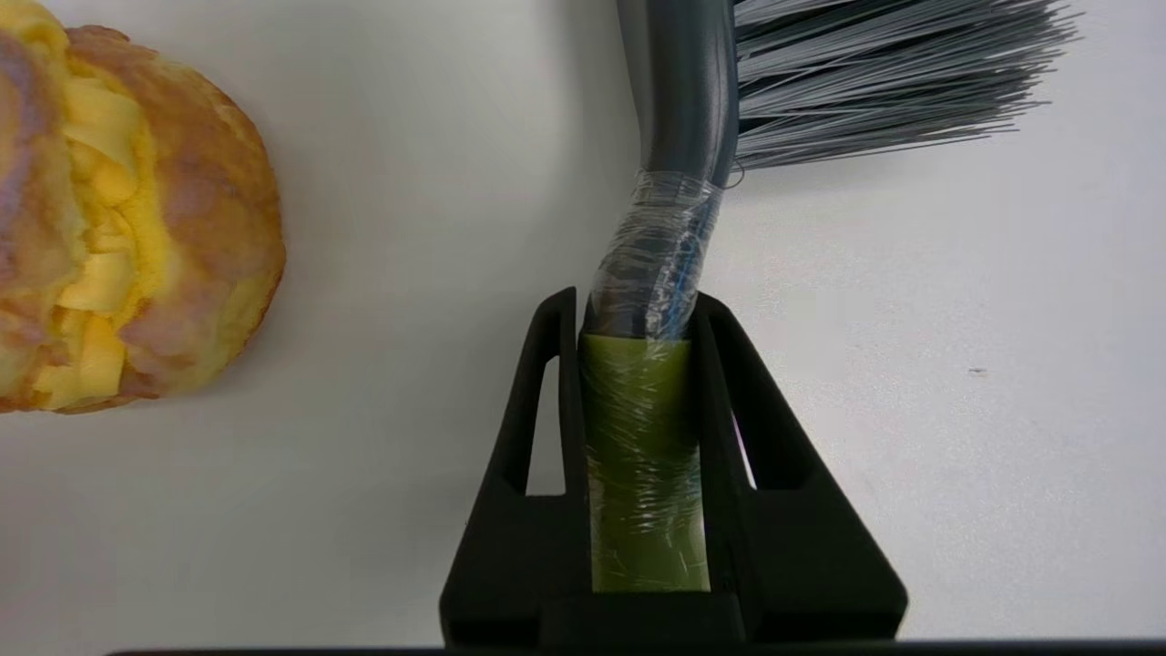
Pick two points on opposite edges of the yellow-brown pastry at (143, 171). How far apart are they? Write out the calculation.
Actual span: about 6.9 cm
Endpoints: (143, 46), (143, 399)
Apparent span = 399 - 46 = 353 px
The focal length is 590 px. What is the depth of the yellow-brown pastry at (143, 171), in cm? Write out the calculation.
Distance from the camera = focal length * actual span / apparent span = 590 * 6.9 / 353 = 11.5 cm
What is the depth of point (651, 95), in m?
0.105
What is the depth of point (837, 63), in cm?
11.6
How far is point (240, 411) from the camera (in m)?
0.140
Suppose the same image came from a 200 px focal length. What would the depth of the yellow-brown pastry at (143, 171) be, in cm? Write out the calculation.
Distance from the camera = focal length * actual span / apparent span = 200 * 6.9 / 353 = 3.9 cm
